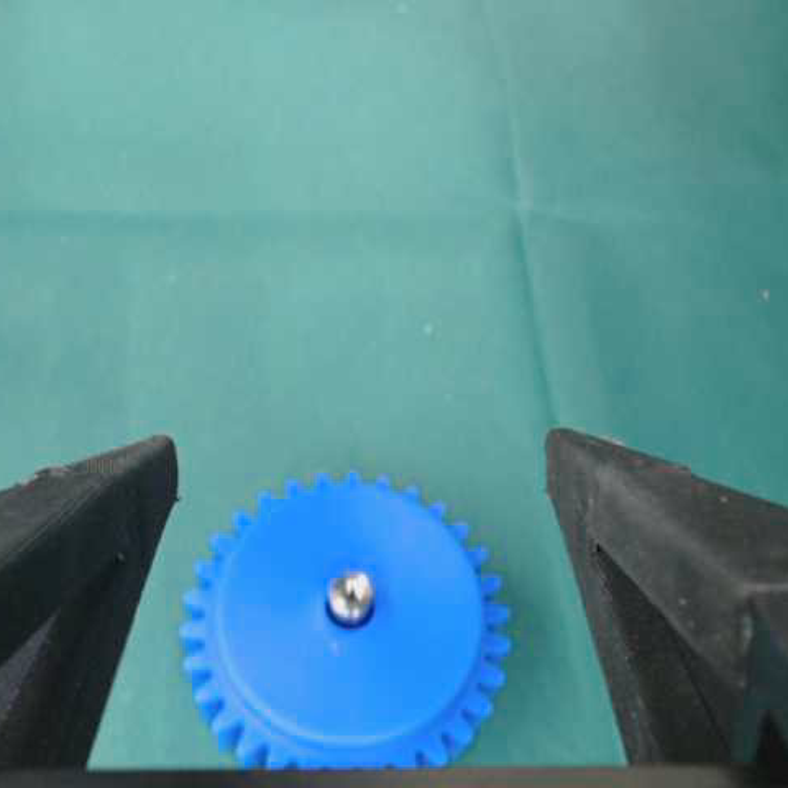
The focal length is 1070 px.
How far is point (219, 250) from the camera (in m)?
0.385
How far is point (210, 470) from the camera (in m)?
0.345
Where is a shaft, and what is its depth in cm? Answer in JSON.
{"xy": [352, 596], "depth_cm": 28.0}
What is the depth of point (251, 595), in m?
0.285
